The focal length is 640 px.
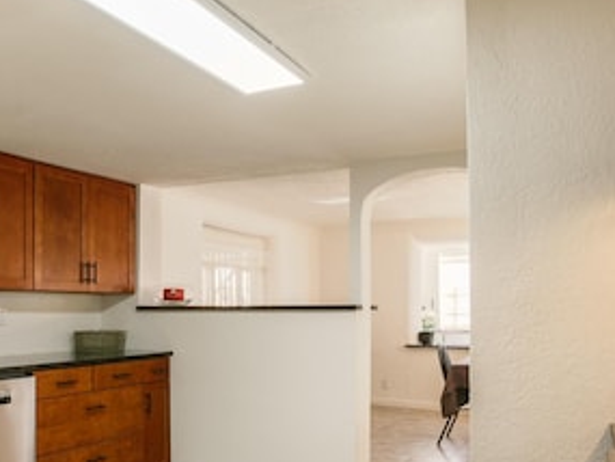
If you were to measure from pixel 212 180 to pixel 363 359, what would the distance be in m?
1.71

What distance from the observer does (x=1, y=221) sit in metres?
3.62

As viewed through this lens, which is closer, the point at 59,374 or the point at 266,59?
the point at 266,59

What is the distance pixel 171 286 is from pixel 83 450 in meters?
1.87

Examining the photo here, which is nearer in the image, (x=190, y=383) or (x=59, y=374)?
(x=59, y=374)

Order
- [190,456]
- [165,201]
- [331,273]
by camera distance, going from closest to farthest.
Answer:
[190,456]
[165,201]
[331,273]

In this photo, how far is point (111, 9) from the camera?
193cm

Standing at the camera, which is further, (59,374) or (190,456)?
(190,456)

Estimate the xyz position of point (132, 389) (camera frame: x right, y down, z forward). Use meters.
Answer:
(-1.15, 1.04, 4.03)

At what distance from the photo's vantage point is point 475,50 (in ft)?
6.66

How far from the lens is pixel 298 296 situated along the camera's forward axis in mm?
8067

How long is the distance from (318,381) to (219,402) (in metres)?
0.75

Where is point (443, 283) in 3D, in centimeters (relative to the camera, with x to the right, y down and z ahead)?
(159, 66, 789)

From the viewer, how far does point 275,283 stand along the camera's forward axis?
294 inches

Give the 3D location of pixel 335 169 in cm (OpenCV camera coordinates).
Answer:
(17, -40, 442)

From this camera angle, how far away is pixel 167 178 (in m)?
4.61

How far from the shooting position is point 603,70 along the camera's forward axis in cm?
190

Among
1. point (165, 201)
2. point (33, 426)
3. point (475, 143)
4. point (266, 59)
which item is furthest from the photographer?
point (165, 201)

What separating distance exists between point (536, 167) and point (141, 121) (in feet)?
6.61

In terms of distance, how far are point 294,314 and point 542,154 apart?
93.7 inches

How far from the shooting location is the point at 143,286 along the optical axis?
4.74 m

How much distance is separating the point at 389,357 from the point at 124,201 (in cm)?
427

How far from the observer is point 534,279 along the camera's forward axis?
189cm
